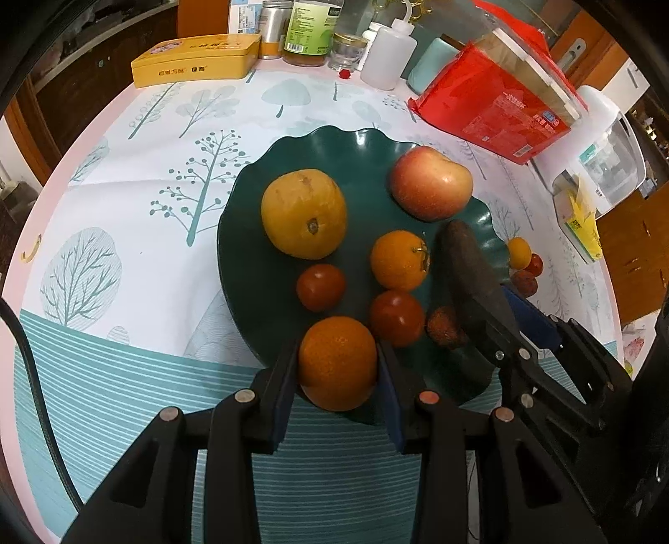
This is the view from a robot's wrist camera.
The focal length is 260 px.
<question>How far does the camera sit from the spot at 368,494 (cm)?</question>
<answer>12.9 cm</answer>
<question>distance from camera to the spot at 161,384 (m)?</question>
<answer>0.123 m</answer>
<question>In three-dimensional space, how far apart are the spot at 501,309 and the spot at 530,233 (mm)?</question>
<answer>268 mm</answer>
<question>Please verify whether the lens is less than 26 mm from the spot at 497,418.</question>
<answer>no</answer>
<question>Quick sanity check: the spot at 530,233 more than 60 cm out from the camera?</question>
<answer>no</answer>
